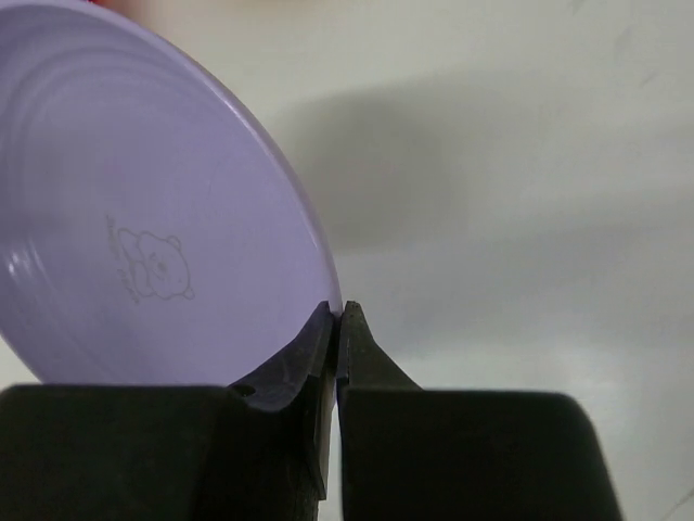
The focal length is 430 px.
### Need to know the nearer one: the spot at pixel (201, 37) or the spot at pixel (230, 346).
the spot at pixel (230, 346)

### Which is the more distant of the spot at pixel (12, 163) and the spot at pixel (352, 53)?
the spot at pixel (352, 53)

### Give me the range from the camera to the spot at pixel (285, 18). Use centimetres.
approximately 31.6 cm

